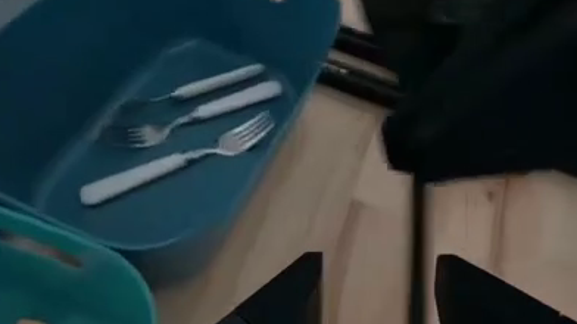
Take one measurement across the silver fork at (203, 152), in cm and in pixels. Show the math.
Physical size ≈ 17.0 cm
Edges: (83, 202), (274, 124)
Size in pixels = √((274 - 83)² + (202 - 124)²) = 206 px
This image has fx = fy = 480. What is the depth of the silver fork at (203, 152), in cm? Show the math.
Depth = focal length × physical size / size in pixels = 480 × 17.0 / 206 = 39.6 cm
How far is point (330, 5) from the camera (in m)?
0.386
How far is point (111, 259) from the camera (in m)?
0.249
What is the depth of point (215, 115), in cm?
43.6
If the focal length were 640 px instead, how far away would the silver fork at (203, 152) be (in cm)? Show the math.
Depth = focal length × physical size / size in pixels = 640 × 17.0 / 206 = 52.8 cm
